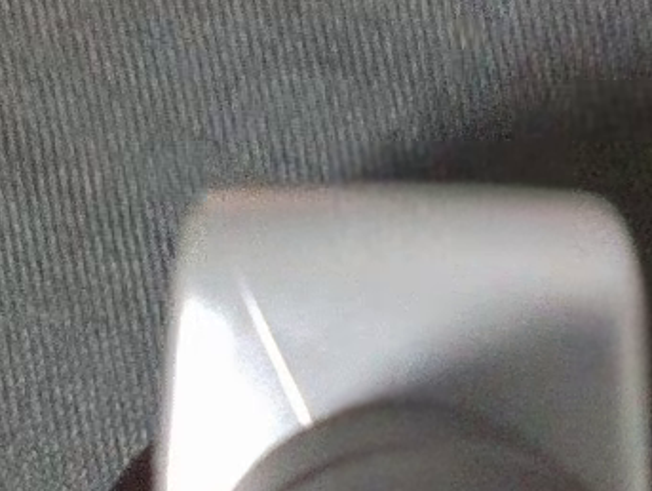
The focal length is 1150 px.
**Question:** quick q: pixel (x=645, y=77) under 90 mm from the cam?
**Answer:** No.

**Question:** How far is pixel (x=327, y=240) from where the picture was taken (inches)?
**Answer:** 3.6 in from the camera.

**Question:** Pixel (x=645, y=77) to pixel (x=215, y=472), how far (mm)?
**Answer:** My estimate is 135 mm.

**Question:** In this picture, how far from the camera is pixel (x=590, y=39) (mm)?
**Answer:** Pixel (x=590, y=39) sits about 199 mm away.

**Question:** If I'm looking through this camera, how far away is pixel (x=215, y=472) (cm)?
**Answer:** 8.8 cm.

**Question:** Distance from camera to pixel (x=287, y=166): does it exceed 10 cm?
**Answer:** Yes.

